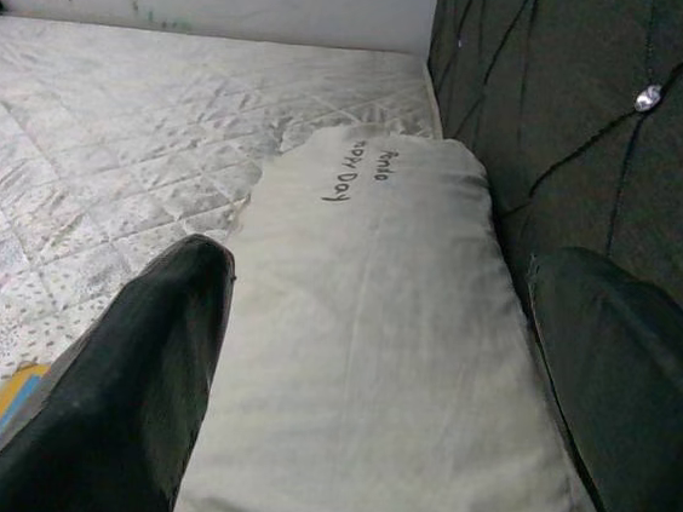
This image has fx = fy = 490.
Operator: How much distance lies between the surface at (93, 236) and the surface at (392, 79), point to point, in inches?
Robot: 32 in.
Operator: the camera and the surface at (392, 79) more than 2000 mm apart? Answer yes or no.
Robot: No.
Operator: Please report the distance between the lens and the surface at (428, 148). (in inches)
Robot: 25 in.
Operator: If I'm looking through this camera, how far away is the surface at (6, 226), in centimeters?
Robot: 70 cm.
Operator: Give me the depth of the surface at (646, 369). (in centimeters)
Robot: 7 cm.
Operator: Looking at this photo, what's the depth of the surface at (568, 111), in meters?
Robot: 0.43 m.
